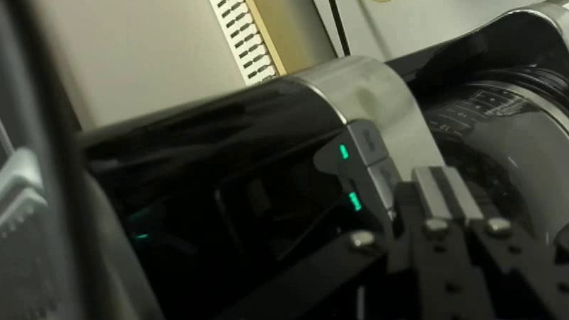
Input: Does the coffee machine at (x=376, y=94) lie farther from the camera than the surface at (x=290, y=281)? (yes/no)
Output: Yes.
